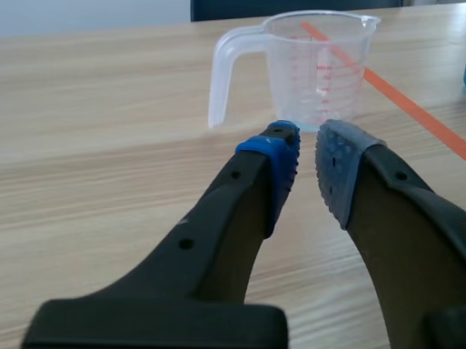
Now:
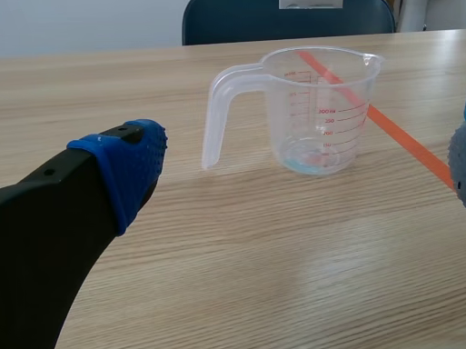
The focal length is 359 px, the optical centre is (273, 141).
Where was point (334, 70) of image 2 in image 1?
[334, 33]
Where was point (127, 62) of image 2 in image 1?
[137, 37]
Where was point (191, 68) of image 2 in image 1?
[199, 42]
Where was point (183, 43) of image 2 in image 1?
[192, 19]
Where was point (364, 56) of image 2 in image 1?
[362, 18]
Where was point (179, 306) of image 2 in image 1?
hidden
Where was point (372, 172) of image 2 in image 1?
[371, 130]
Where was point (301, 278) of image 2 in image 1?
[298, 218]
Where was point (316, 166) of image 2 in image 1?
[316, 124]
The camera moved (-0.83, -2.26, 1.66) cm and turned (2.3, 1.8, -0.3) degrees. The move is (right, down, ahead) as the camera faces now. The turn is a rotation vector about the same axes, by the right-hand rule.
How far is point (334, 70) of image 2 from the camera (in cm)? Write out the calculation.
In image 1: (334, 33)
Lens distortion: small
Without the rotation = (334, 33) rotated by (-2.3, -1.8, 0.3) degrees = (322, 49)
Parallax in y = 49 - 70 = -21 px
Pixels from centre = 49 - 141 = -92 px
Depth = (focal length · move down - pixels from centre · move ahead) / parallax = (359 · (-2.26) - (-92) · 1.66) / (-21) = (-811.34 - (-152.72)) / (-21) = -658.62 / (-21) = 31.4 cm
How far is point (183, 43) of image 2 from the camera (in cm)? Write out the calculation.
In image 1: (192, 19)
Lens distortion: small
Without the rotation = (192, 19) rotated by (-2.3, -1.8, 0.3) degrees = (182, 34)
Parallax in y = 34 - 43 = -9 px, too small to triangulate
Depth by eye ≈ 69.4 cm
